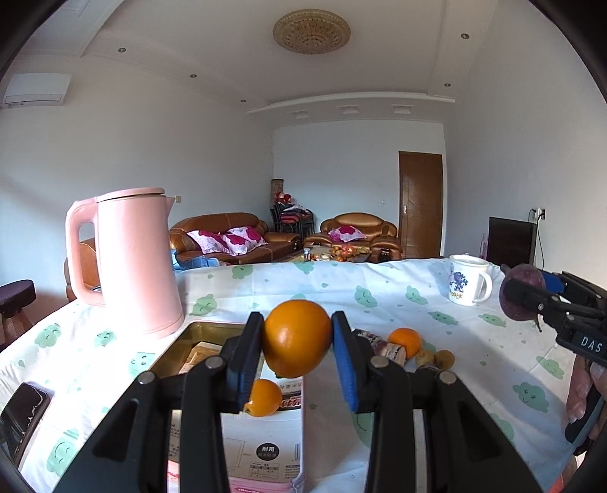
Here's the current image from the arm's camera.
### Which is farther out, the surface at column 150, row 167 or the surface at column 246, row 142?
A) the surface at column 150, row 167
B) the surface at column 246, row 142
B)

### What's the length of the vector from the surface at column 246, row 142 to the surface at column 169, row 85?
A) 1.25 meters
B) 4.29 meters
C) 1.88 meters
D) 2.84 meters
C)

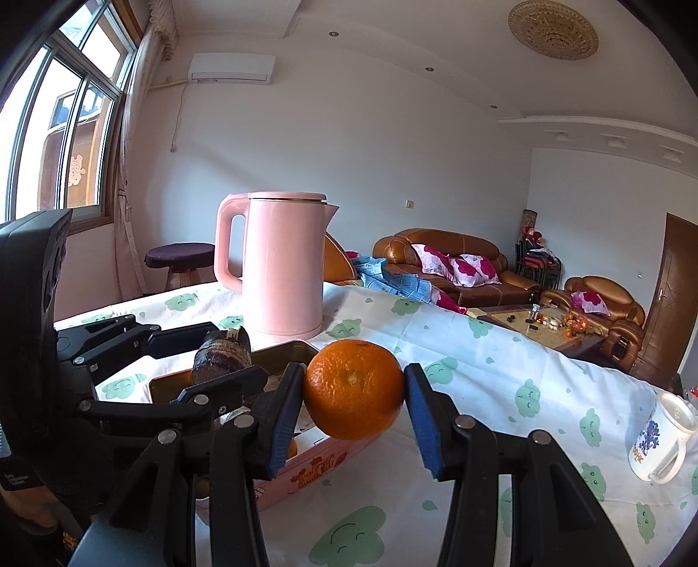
### Which is farther out, the surface at column 555, row 300 or the surface at column 344, row 312?
A) the surface at column 344, row 312
B) the surface at column 555, row 300
B)

### What's the length of the vector from the surface at column 344, row 312 to the surface at column 545, row 115?
A) 4.11 meters
B) 8.72 meters
C) 18.54 meters
A)

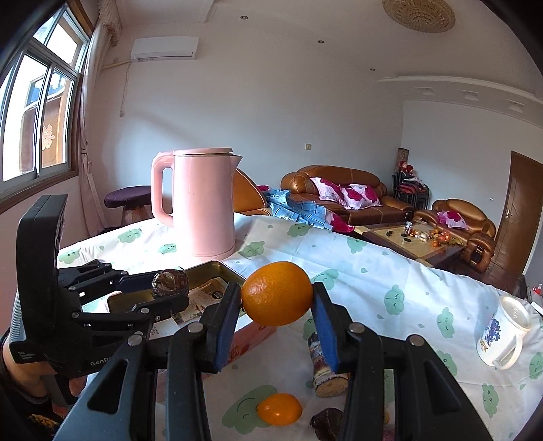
### Which is farther out, the surface at column 111, row 249 or the surface at column 291, row 105?
A) the surface at column 291, row 105
B) the surface at column 111, row 249
A)

### What's the length of the vector from the surface at column 354, row 120 to the surface at column 291, row 105?
A) 1.25 meters
B) 2.72 meters
C) 0.58 meters
D) 5.91 meters
A)

